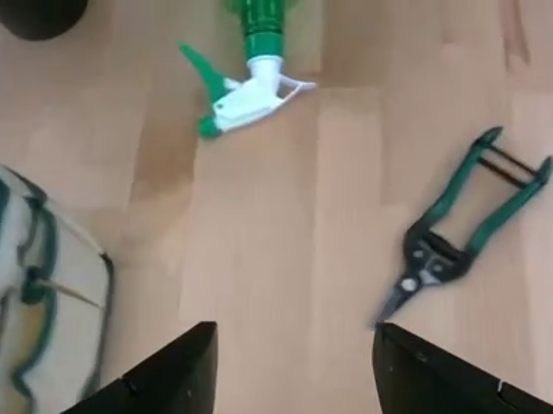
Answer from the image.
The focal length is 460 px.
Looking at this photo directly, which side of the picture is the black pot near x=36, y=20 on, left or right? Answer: left
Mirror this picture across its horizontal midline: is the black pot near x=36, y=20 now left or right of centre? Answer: left
